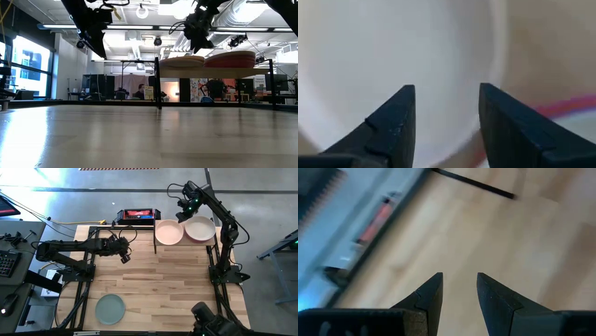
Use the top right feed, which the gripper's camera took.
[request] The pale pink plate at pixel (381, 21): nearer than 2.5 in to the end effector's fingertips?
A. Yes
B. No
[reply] B
